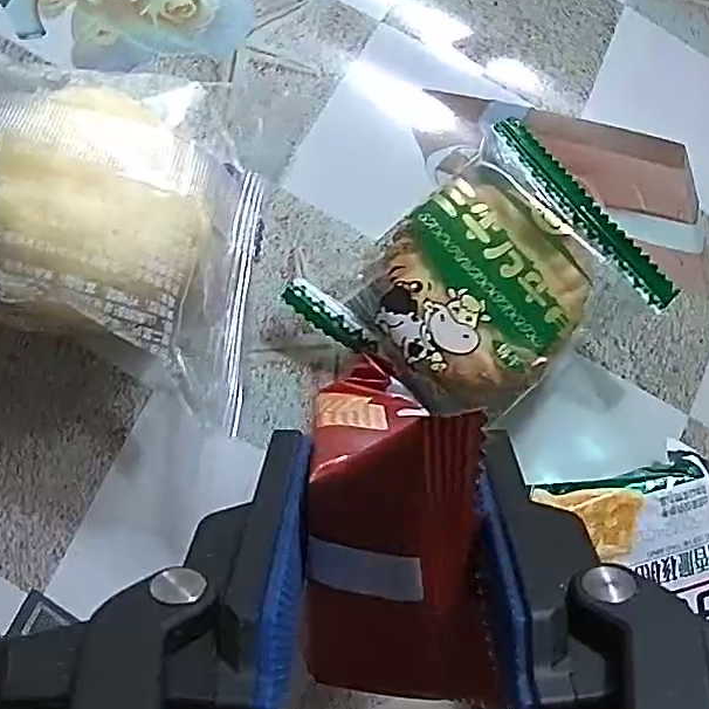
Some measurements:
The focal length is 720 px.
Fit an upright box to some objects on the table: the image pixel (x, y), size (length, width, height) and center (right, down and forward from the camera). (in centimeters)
1. green cracker packet: [474, 294], [7.9, 6.1, 2.3], [3.4, -1.4, 17.3] cm

